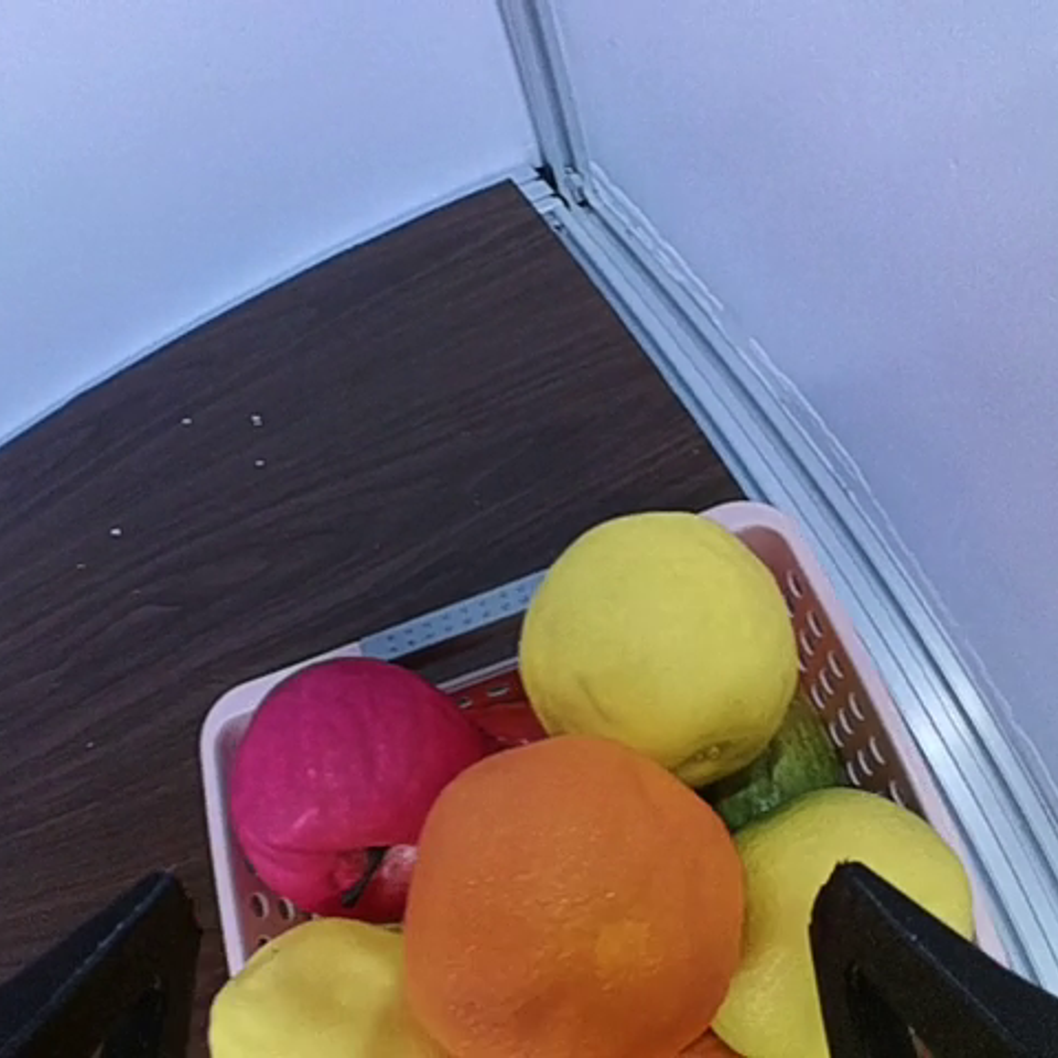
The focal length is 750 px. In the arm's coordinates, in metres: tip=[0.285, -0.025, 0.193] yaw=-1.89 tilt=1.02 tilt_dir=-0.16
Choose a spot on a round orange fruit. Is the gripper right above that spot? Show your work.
Round orange fruit: pixel (574, 915)
Spot straight below the gripper: (547, 932)
Gap right in the picture: about 0.004 m
Gap up in the picture: about 0.003 m
Picture right, in the arm's axes = (cos(yaw), sin(yaw)) = (cos(-1.89), sin(-1.89)) = (-0.314, -0.949)
Picture up, in the arm's axes = (-sin(yaw), cos(yaw)) = (0.949, -0.314)
Move = gap right * picture right + gap up * picture up = 0.004 * (-0.314, -0.949) + 0.003 * (0.949, -0.314) = (0.002, -0.005) m
New position = tip + move = (0.285, -0.025) + (0.002, -0.005) = (0.287, -0.030) m
Length of the move = sqrt(0.002^2 + (-0.005)^2) = 0.005 m
Lined up (within 0.02 m)? 0.005 < 0.02, so yes
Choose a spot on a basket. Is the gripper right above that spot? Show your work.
Basket: pixel (843, 684)
Spot straight below the gripper: (547, 932)
Gap right in the picture: about 0.075 m
Gap up in the picture: about 0.067 m
Picture right, in the arm's axes = (cos(yaw), sin(yaw)) = (cos(-1.89), sin(-1.89)) = (-0.314, -0.949)
Picture up, in the arm's axes = (-sin(yaw), cos(yaw)) = (0.949, -0.314)
Move = gap right * picture right + gap up * picture up = 0.075 * (-0.314, -0.949) + 0.067 * (0.949, -0.314) = (0.040, -0.092) m
New position = tip + move = (0.285, -0.025) + (0.040, -0.092) = (0.325, -0.117) m
Length of the move = sqrt(0.040^2 + (-0.092)^2) = 0.100 m
Lined up (within 0.02 m)? 0.100 >= 0.02, so no
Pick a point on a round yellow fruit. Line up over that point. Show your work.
Round yellow fruit: pixel (318, 992)
Spot straight below the gripper: (547, 932)
Gap right in the picture: about -0.061 m
Gap up in the picture: about -0.014 m
Picture right, in the arm's axes = (cos(yaw), sin(yaw)) = (cos(-1.89), sin(-1.89)) = (-0.314, -0.949)
Picture up, in the arm's axes = (-sin(yaw), cos(yaw)) = (0.949, -0.314)
Move = gap right * picture right + gap up * picture up = -0.061 * (-0.314, -0.949) + (-0.014) * (0.949, -0.314) = (0.006, 0.062) m
New position = tip + move = (0.285, -0.025) + (0.006, 0.062) = (0.291, 0.037) m
Length of the move = sqrt(0.006^2 + 0.062^2) = 0.062 m
Lined up to begin with (within 0.02 m)? 0.062 >= 0.02, so no
